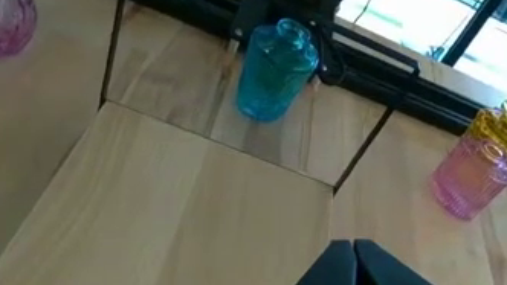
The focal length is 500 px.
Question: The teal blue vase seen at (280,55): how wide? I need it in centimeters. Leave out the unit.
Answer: 6.4

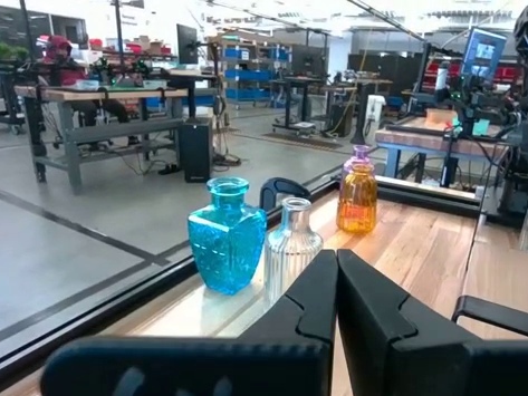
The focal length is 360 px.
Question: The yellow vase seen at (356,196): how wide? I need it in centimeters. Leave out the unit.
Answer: 6.1

